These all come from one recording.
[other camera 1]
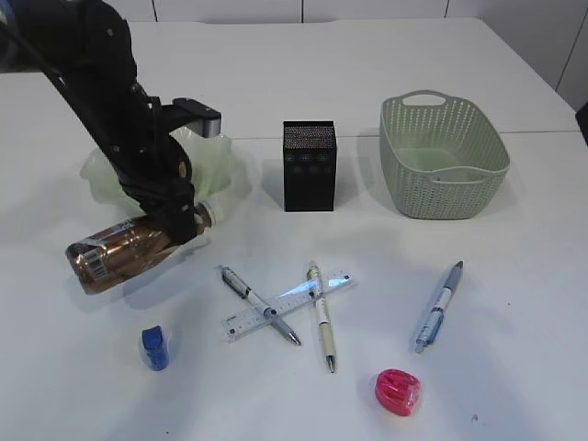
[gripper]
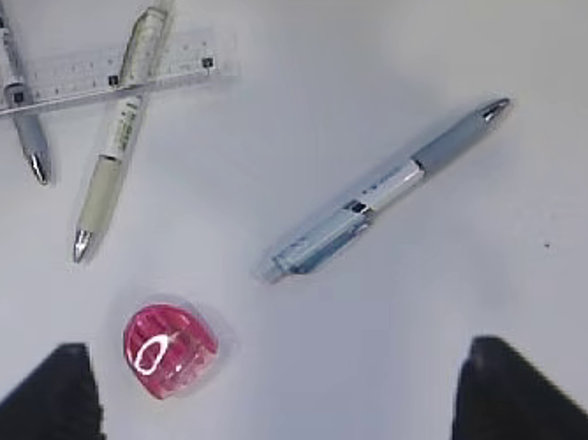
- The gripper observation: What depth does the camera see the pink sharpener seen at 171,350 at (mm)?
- 404 mm.
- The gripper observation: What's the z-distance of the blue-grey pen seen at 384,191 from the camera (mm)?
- 414 mm.
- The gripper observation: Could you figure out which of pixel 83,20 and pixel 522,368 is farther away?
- Pixel 83,20.
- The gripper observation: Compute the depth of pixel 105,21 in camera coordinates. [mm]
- 459 mm.
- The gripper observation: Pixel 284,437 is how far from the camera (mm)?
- 408 mm.
